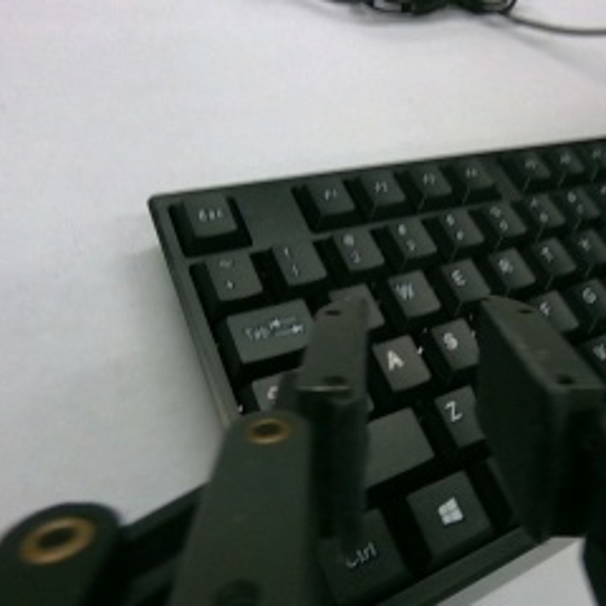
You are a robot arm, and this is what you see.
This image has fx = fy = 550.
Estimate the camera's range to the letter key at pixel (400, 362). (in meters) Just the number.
0.147
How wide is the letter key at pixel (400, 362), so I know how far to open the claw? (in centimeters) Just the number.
1.2
